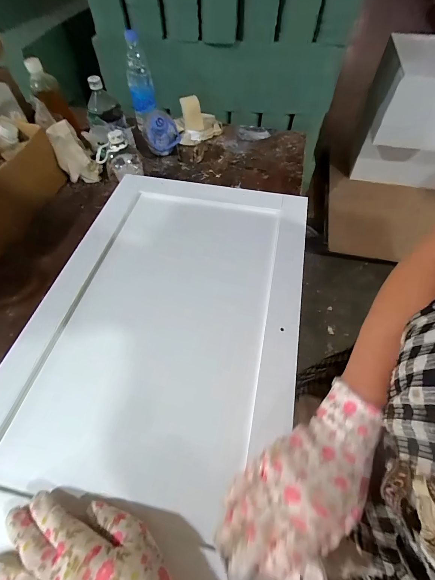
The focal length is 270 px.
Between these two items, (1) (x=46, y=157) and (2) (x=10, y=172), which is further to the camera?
(1) (x=46, y=157)

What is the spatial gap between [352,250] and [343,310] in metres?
0.30

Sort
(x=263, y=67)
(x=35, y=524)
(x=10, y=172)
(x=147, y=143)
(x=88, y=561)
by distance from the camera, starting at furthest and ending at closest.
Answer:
(x=263, y=67) > (x=147, y=143) > (x=10, y=172) > (x=35, y=524) > (x=88, y=561)

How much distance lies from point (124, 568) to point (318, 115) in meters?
1.60

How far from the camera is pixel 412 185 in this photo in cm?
157.5

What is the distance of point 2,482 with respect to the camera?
0.27 metres

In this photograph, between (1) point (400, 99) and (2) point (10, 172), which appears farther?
(1) point (400, 99)

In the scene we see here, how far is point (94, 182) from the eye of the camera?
66.2cm

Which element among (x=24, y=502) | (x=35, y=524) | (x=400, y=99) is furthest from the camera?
(x=400, y=99)

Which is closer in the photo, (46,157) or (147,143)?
(46,157)

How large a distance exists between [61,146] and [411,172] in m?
1.69

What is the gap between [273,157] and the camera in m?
0.71

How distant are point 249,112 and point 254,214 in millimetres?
974

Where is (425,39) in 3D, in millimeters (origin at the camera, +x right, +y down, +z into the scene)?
(914, -1095, 1223)

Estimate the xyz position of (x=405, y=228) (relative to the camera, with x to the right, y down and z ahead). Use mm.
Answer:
(860, -279, 1242)

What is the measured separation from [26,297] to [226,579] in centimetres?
50.1

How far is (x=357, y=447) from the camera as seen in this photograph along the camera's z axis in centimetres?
23.8

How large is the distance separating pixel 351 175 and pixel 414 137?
39.3cm

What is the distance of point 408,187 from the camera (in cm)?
155.5

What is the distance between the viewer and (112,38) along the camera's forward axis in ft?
3.35

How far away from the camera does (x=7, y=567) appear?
221 millimetres

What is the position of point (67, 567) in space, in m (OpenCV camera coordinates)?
(-0.115, 0.214, 0.205)

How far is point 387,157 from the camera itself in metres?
1.48
